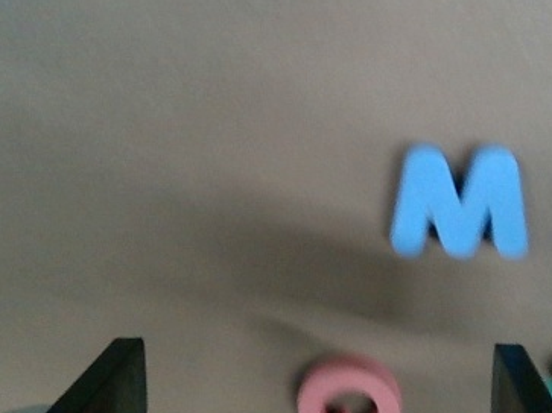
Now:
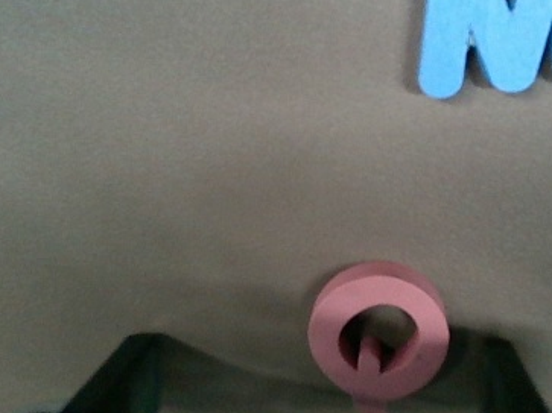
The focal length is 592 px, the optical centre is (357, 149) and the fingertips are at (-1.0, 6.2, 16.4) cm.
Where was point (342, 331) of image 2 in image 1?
[323, 404]
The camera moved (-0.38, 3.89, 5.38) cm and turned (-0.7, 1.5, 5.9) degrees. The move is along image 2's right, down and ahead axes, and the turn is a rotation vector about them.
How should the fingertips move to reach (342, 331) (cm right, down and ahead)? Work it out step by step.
Same point in image 1: (323, 404)
Lens distortion: small
Corrected for the turn = (323, 404) rotated by (0.7, -1.5, -5.9) degrees = (334, 399)
Disparity in y = 399 - 331 = 68 px
Pixels from centre = 399 - 149 = 250 px
Depth = (focal length × move down - pixels from centre × move ahead) / disparity = (592 × 3.89 - 250 × 5.38) / 68 = (2302.88 - 1345) / 68 = 957.88 / 68 = 14.1 cm
Right of the camera = (x - centre x) × depth / focal length = (342 - 357) × 14.1 / 592 = -0.4 cm
Down from the camera = (y - centre y) × depth / focal length = (331 - 149) × 14.1 / 592 = 4.3 cm
From the fingertips = (right, down, depth) - fingertips = (-0.4, 4.3, 14.1) - (-1.0, 6.2, 16.4) = (0.6, -1.9, -2.3) cm
Is that point where the fingertips would close? no
